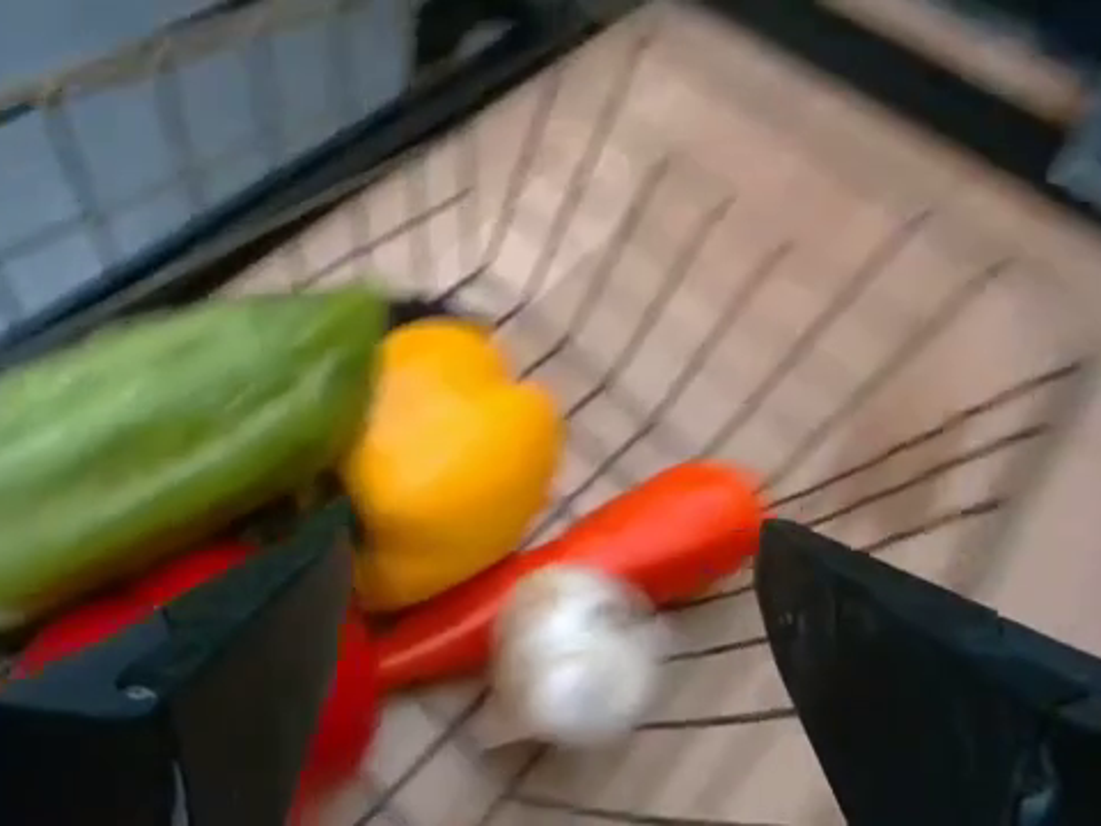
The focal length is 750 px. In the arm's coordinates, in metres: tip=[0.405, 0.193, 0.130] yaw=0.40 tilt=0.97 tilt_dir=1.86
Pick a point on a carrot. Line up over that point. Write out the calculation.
Carrot: at (634, 540)
Going straight down, the gripper lands at: (444, 755)
Error right in the image ≈ 0.054 m
Error up in the image ≈ 0.059 m
Image right, in the arm's axes = (cos(yaw), sin(yaw)) = (cos(0.40), sin(0.40)) = (0.921, 0.389)
Image up, in the arm's axes = (-sin(yaw), cos(yaw)) = (-0.389, 0.921)
Move = error right × image right + error up × image up = 0.054 × (0.921, 0.389) + 0.059 × (-0.389, 0.921) = (0.027, 0.075) m
Goal = tip + move = (0.405, 0.193) + (0.027, 0.075) = (0.432, 0.268) m
Distance to move = √(0.027² + 0.075²) = 0.080 m
Lined up before moving (within 0.02 m)? 0.080 ≥ 0.02, so no
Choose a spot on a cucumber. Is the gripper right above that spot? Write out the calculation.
Cucumber: at (72, 460)
Going straight down, the gripper lands at: (444, 755)
Error right in the image ≈ -0.090 m
Error up in the image ≈ 0.031 m
Image right, in the arm's axes = (cos(yaw), sin(yaw)) = (cos(0.40), sin(0.40)) = (0.921, 0.389)
Image up, in the arm's axes = (-sin(yaw), cos(yaw)) = (-0.389, 0.921)
Move = error right × image right + error up × image up = -0.090 × (0.921, 0.389) + 0.031 × (-0.389, 0.921) = (-0.095, -0.006) m
Goal = tip + move = (0.405, 0.193) + (-0.095, -0.006) = (0.310, 0.187) m
Distance to move = √((-0.095)² + (-0.006)²) = 0.095 m
Lined up (within 0.02 m)? 0.095 ≥ 0.02, so no
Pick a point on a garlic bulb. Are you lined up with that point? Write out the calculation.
Garlic bulb: at (576, 655)
Going straight down, the gripper lands at: (444, 755)
Error right in the image ≈ 0.028 m
Error up in the image ≈ 0.015 m
Image right, in the arm's axes = (cos(yaw), sin(yaw)) = (cos(0.40), sin(0.40)) = (0.921, 0.389)
Image up, in the arm's axes = (-sin(yaw), cos(yaw)) = (-0.389, 0.921)
Move = error right × image right + error up × image up = 0.028 × (0.921, 0.389) + 0.015 × (-0.389, 0.921) = (0.020, 0.025) m
Goal = tip + move = (0.405, 0.193) + (0.020, 0.025) = (0.425, 0.218) m
Distance to move = √(0.020² + 0.025²) = 0.032 m
Lined up (within 0.02 m)? 0.032 ≥ 0.02, so no
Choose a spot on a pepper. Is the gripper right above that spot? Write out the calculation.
Pepper: at (450, 455)
Going straight down, the gripper lands at: (444, 755)
Error right in the image ≈ -0.009 m
Error up in the image ≈ 0.066 m
Image right, in the arm's axes = (cos(yaw), sin(yaw)) = (cos(0.40), sin(0.40)) = (0.921, 0.389)
Image up, in the arm's axes = (-sin(yaw), cos(yaw)) = (-0.389, 0.921)
Move = error right × image right + error up × image up = -0.009 × (0.921, 0.389) + 0.066 × (-0.389, 0.921) = (-0.034, 0.057) m
Goal = tip + move = (0.405, 0.193) + (-0.034, 0.057) = (0.371, 0.250) m
Distance to move = √((-0.034)² + 0.057²) = 0.066 m
Lined up (within 0.02 m)? 0.066 ≥ 0.02, so no
